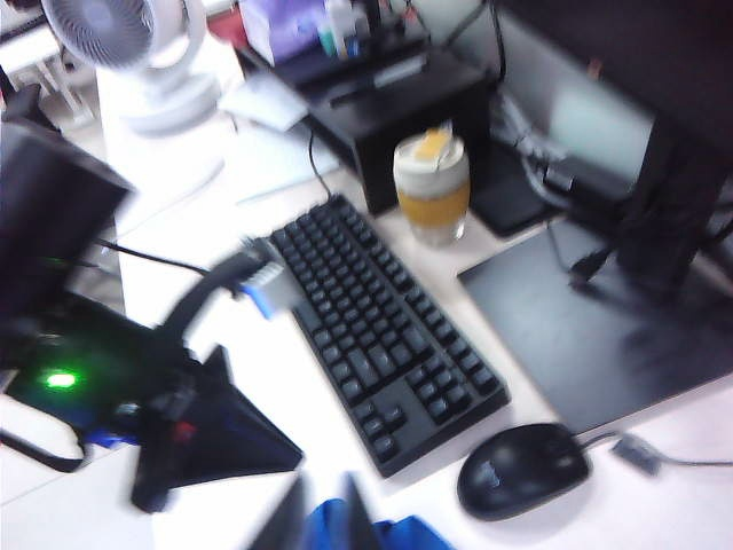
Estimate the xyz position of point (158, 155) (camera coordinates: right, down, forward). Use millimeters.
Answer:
(-390, -215, 952)

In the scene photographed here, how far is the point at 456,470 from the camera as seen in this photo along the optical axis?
0.46m

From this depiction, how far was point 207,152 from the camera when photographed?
3.033ft

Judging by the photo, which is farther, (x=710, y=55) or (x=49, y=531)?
(x=49, y=531)

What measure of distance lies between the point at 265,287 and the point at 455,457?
0.961ft

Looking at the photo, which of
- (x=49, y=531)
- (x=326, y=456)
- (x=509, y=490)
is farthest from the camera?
(x=49, y=531)

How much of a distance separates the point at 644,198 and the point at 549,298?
13.4cm

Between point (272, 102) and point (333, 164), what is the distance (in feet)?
0.57

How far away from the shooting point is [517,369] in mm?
511

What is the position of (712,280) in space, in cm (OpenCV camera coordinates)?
(34.0, 0.7, 52.4)

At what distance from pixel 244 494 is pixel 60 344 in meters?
0.29

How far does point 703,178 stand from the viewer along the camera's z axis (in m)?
0.42

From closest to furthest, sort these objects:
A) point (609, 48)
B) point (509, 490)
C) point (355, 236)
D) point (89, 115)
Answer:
point (609, 48), point (509, 490), point (355, 236), point (89, 115)

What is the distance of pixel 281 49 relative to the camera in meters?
0.78

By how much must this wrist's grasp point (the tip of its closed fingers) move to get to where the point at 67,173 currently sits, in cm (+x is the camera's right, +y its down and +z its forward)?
(-11.7, -7.8, 12.0)

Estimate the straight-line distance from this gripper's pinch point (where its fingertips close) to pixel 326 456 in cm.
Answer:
41.6

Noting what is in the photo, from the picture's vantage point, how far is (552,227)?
0.62 metres

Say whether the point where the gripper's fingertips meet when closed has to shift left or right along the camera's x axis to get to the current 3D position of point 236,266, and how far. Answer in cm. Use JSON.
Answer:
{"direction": "left", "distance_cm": 5.9}

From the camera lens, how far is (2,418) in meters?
1.49

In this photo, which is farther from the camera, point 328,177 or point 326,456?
point 328,177

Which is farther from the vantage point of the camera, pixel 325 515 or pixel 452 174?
pixel 452 174

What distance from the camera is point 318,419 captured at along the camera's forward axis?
0.52m

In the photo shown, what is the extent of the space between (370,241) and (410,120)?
163mm

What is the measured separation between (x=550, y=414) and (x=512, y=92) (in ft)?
1.59

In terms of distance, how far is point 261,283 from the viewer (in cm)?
25.1

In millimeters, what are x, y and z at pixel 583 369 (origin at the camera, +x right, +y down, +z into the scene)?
(197, 90, 488)

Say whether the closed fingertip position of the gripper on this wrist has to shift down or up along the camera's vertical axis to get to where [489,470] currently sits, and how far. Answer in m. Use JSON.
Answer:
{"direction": "down", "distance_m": 0.121}
